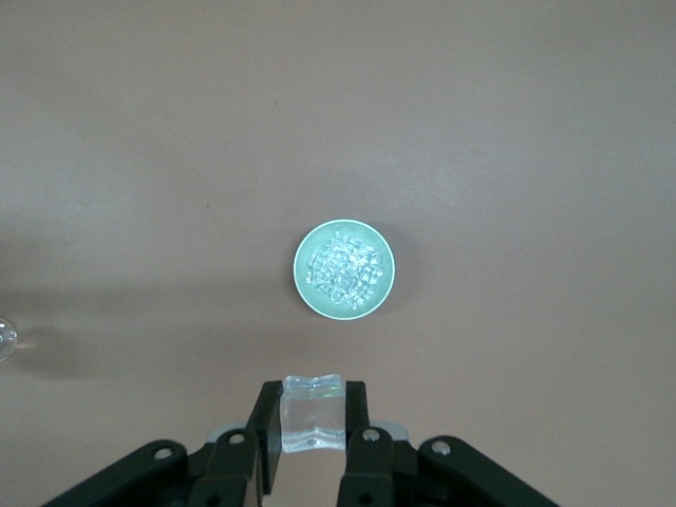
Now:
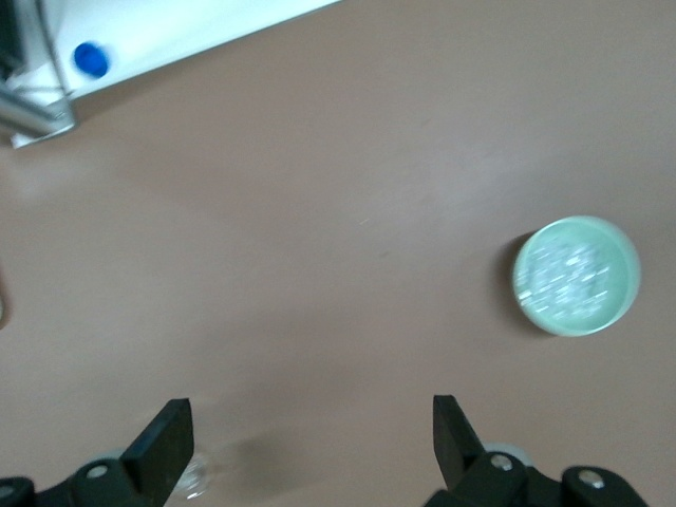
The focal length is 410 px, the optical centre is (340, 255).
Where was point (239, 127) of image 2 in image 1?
[110, 54]
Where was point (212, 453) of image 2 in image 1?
[20, 331]
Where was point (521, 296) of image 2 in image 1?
[297, 272]
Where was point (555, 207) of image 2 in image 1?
[362, 208]
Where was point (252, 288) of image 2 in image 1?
[88, 201]
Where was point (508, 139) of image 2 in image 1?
[340, 138]
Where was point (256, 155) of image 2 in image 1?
[119, 85]
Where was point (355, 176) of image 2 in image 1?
[200, 130]
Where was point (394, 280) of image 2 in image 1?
[209, 229]
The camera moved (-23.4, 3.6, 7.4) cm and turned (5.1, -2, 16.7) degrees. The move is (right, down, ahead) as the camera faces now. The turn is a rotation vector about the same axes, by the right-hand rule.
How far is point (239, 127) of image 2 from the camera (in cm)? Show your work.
Same point in image 1: (110, 54)
Lens distortion: small
Corrected for the turn = (110, 54) rotated by (-5.1, 2, -16.7) degrees = (95, 168)
Disparity in x = 95 - 239 = -144 px
Pixels from centre = 95 - 340 = -245 px
Depth = (focal length * move right - pixels from centre * move ahead) / disparity = (410 * (-23.4) - (-245) * 7.4) / (-144) = (-9594 - (-1813)) / (-144) = -7781 / (-144) = 54.0 cm
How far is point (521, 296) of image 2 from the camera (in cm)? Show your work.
Same point in image 1: (297, 272)
Lens distortion: small
Corrected for the turn = (297, 272) rotated by (-5.1, 2, -16.7) degrees = (323, 318)
Disparity in x = 323 - 521 = -198 px
Pixels from centre = 323 - 340 = -17 px
Depth = (focal length * move right - pixels from centre * move ahead) / disparity = (410 * (-23.4) - (-17) * 7.4) / (-198) = (-9594 - (-125.8)) / (-198) = -9468.2 / (-198) = 47.8 cm
